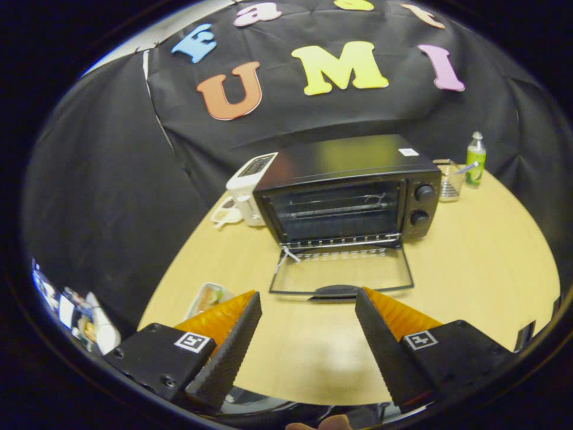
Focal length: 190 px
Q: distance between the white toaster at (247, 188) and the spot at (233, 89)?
around 0.627 metres
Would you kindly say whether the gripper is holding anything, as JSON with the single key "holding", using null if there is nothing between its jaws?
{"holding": null}
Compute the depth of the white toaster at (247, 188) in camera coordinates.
around 0.487 metres
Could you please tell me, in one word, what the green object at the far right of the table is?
Bottle
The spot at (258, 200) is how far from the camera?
around 0.359 metres
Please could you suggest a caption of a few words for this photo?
Open gripper facing a tabletop oven
